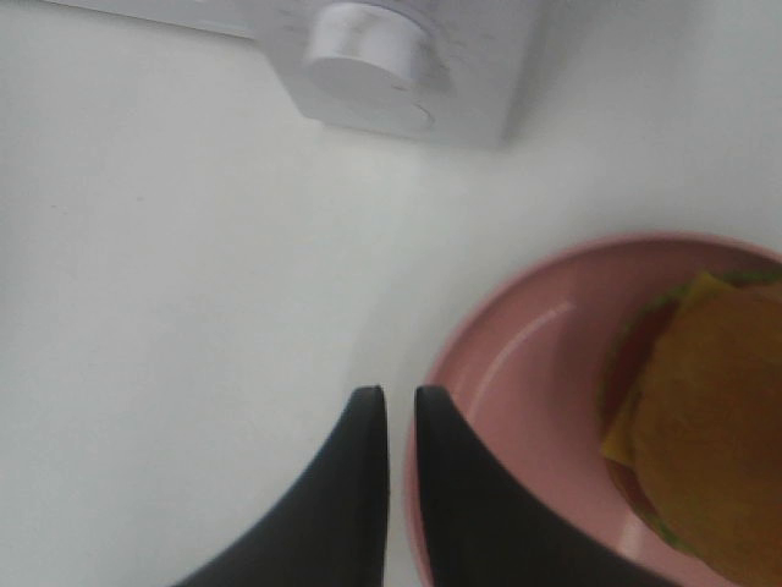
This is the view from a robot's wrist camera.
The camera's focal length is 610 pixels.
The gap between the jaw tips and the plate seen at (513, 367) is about seventeen centimetres.
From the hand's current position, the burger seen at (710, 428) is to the right.
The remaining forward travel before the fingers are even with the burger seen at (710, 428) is six centimetres.
